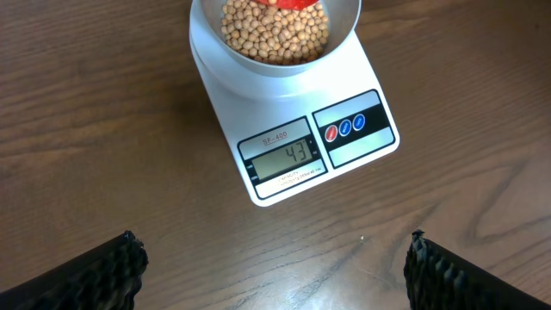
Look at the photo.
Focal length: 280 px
how far is the display in front of gripper along the direction its pointing
No need to be exact. Say it as you would aloud.
fifteen centimetres
If I wanted my jaws lined up with the white scale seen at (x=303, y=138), how far would I slide sideways? No need to be exact. Say it as you would aloud.
right: two centimetres
What is the projected distance from the fingertips to the white scale along the approach direction? No need to be exact. Say it as you would aloud.
sixteen centimetres
